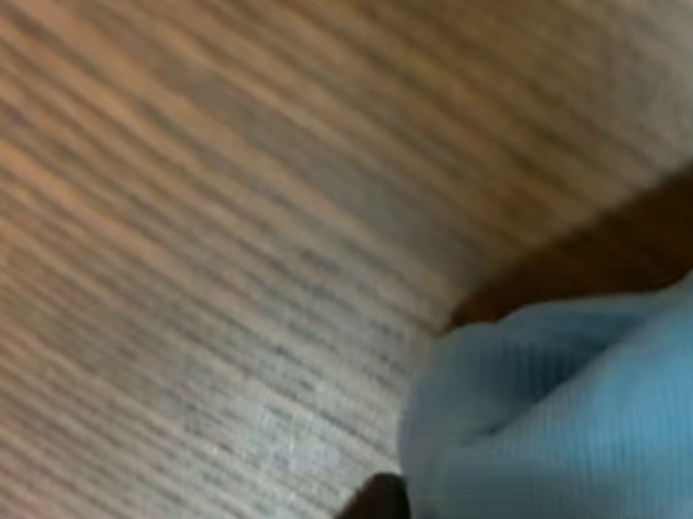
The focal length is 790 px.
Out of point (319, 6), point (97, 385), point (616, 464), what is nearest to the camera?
point (616, 464)

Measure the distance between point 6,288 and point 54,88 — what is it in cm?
3.0

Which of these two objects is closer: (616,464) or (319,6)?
(616,464)

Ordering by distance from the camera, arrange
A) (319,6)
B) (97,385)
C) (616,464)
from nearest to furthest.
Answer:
1. (616,464)
2. (319,6)
3. (97,385)

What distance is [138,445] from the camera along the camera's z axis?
123mm

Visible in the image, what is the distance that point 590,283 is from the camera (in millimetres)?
100

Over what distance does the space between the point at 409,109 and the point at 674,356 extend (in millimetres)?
45

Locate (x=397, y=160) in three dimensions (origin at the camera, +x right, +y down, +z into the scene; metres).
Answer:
(0.007, -0.013, 0.102)

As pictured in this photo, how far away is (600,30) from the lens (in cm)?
9.1

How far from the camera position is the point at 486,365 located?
101 mm

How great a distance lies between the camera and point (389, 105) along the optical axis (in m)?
0.101

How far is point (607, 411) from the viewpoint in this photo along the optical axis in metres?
0.079

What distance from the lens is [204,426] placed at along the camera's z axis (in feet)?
0.392

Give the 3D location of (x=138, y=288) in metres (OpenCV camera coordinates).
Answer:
(-0.028, 0.004, 0.116)

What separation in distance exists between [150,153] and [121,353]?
0.097 feet

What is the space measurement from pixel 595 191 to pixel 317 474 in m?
0.057

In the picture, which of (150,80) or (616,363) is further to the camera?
(150,80)

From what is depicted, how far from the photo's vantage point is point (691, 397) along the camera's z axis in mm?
78

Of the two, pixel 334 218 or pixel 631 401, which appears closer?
pixel 631 401

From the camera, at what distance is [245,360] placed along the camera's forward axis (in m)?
0.115

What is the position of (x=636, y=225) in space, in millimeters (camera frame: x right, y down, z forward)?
(37, -4, 96)

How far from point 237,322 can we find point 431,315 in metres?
0.027

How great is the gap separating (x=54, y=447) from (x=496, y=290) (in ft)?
0.233
